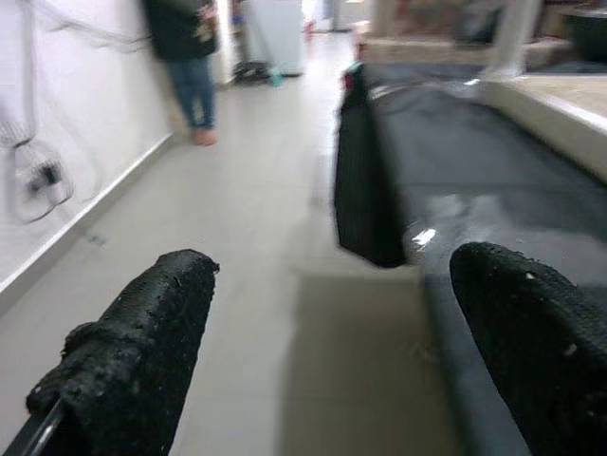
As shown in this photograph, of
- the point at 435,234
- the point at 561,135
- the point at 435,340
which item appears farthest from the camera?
the point at 561,135

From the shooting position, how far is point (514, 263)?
7.9cm

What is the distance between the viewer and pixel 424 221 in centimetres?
26.6

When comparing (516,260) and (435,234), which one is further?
(435,234)

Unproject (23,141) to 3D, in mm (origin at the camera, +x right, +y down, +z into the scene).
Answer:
(-794, -248, 1079)

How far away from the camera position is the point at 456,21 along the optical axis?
3.133 ft

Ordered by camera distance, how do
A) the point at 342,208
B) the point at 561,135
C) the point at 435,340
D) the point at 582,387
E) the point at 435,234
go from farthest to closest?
the point at 342,208 > the point at 561,135 > the point at 435,234 > the point at 435,340 > the point at 582,387

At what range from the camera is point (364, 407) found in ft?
2.664

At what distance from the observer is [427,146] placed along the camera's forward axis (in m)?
0.371

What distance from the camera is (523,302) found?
0.232ft

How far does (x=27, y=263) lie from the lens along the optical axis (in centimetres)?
112.7

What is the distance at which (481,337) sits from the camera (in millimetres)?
87

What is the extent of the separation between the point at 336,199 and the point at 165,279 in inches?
30.99

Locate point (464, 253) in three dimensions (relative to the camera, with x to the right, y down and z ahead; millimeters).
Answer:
(41, 6, 95)

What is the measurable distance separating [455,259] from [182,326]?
0.228ft

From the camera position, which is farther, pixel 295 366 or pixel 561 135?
pixel 295 366

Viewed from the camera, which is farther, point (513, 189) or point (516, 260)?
point (513, 189)

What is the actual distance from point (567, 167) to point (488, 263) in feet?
1.038

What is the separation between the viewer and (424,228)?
0.856 ft

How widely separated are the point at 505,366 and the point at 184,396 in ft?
0.217

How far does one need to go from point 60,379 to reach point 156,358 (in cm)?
1.4

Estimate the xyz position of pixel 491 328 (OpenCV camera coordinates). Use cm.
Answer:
(4.2, 2.2, 8.2)

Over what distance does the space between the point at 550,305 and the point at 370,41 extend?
41.43 inches
